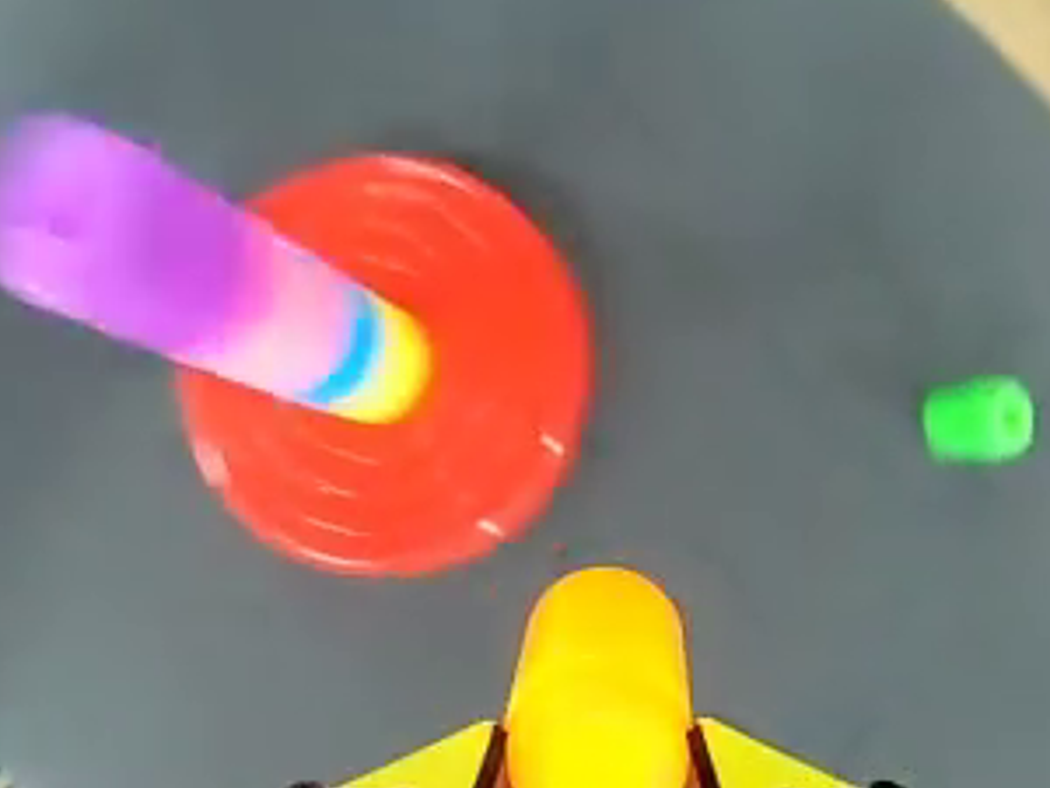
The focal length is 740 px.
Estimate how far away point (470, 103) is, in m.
0.295
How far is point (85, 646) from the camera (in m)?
0.295
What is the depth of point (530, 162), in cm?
29.8
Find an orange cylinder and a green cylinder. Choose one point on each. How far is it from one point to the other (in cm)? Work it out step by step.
Orange cylinder: pixel (596, 702), depth ≈ 10.7 cm
Green cylinder: pixel (978, 415), depth ≈ 27.2 cm
Difference across the image ≈ 15.6 cm
Depth difference = 27.2 − 10.7 = 16.5 cm
Distance = √(difference across the image² + depth difference²) = √(15.6² + 16.5²) = 22.7 cm
